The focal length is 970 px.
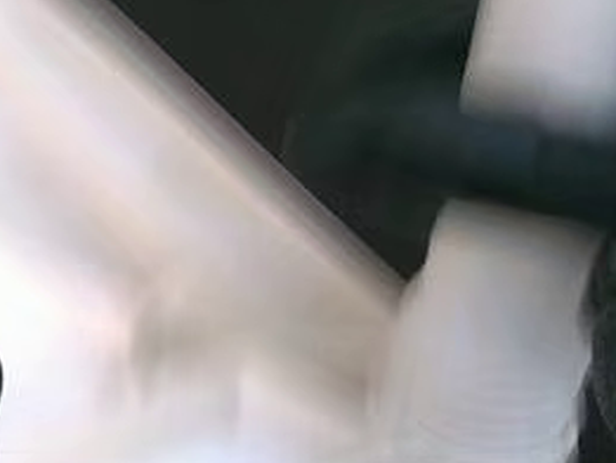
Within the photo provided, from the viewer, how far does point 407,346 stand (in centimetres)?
25.8

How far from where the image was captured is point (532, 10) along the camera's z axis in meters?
0.21

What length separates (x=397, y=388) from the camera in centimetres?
26.1

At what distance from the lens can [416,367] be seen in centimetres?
25.6

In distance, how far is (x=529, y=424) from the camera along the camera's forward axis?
0.25 metres

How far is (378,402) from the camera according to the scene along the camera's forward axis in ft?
0.86

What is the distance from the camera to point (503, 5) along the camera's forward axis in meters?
0.22
